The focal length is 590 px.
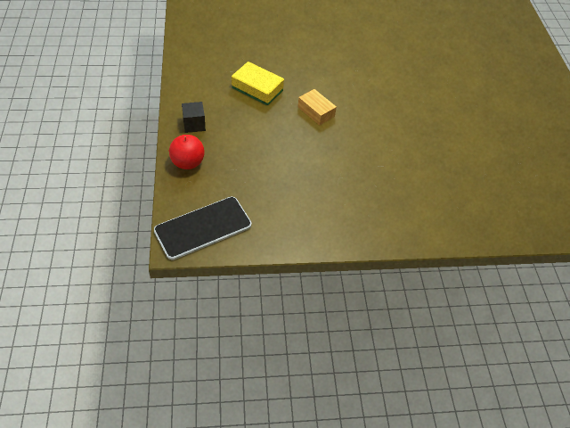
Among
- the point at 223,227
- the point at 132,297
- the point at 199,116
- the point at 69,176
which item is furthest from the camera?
the point at 69,176

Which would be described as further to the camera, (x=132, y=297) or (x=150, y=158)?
(x=150, y=158)

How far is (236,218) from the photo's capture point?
3.456ft

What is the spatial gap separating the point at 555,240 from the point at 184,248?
26.16 inches

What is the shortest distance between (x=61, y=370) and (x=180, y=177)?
712 mm

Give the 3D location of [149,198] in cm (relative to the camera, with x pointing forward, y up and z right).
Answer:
(185.3, 4.9, -42.4)

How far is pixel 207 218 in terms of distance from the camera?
3.447 feet

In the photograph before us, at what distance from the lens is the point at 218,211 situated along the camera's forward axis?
1.060m

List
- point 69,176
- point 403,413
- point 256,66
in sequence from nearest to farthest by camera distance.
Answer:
point 256,66
point 403,413
point 69,176

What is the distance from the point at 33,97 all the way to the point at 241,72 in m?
1.162

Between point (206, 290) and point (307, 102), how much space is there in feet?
2.249

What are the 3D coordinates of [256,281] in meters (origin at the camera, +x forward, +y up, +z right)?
(1.696, -0.192, -0.083)

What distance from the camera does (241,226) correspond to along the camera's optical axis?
104.5cm

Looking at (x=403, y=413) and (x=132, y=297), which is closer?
(x=403, y=413)

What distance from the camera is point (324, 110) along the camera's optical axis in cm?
120.9

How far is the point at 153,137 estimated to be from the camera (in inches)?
79.17

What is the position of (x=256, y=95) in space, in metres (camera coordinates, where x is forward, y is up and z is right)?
(1.244, 0.247, -0.061)

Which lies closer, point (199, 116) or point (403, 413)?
point (199, 116)

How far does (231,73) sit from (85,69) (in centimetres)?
111.7

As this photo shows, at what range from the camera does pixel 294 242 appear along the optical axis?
1.041 metres

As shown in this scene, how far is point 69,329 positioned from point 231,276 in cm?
45.3

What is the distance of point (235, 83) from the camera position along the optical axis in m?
1.255

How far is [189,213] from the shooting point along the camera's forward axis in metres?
1.054
